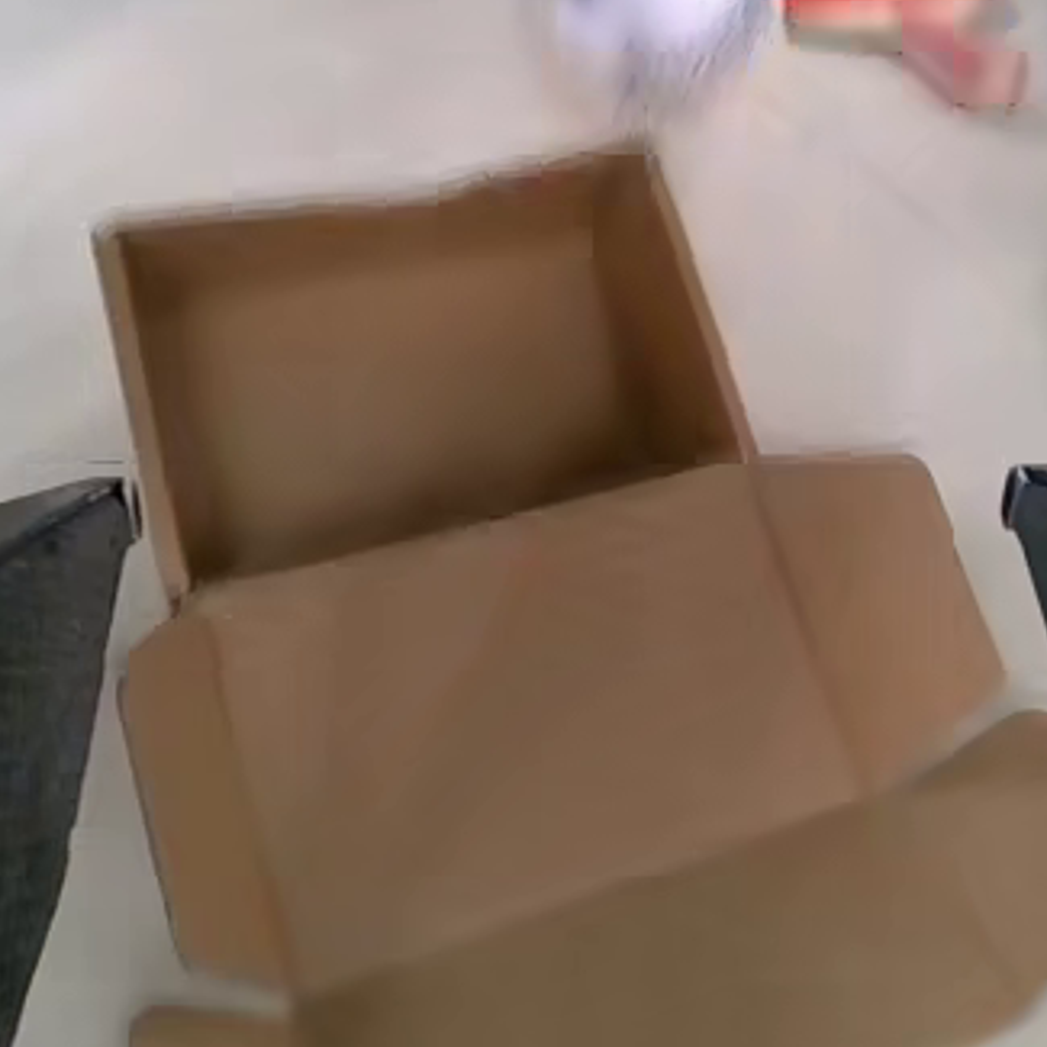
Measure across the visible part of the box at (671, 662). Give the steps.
Actual size ≈ 19.9 cm
Edge pixels: (124, 685), (993, 649)
Apparent size = √((993 - 124)² + (685 - 649)²) = 870 px
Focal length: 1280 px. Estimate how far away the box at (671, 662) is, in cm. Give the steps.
Distance = focal length · actual size / apparent size = 1280 · 19.9 / 870 = 29.3 cm
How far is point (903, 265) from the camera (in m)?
0.460
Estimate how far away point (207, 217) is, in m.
0.322
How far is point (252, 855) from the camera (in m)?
0.261
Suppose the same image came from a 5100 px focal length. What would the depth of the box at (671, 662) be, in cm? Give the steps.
Distance = focal length · actual size / apparent size = 5100 · 19.9 / 870 = 116.7 cm
